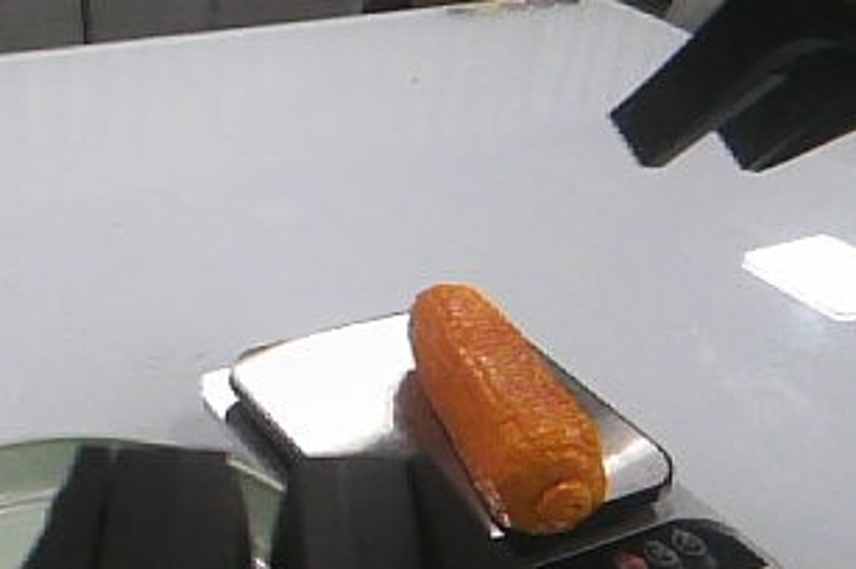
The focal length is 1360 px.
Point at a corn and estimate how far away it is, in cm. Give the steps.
Location: (522, 436)
Edge pixels: (449, 434), (555, 378)
Apparent size = sqrt((555 - 449)^2 + (434 - 378)^2) = 120 px
Physical size: about 4.4 cm
Distance = focal length * physical size / apparent size = 1360 * 4.4 / 120 = 49.9 cm
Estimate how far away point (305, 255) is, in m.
0.731
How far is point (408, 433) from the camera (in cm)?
53.2
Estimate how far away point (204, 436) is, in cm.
57.9
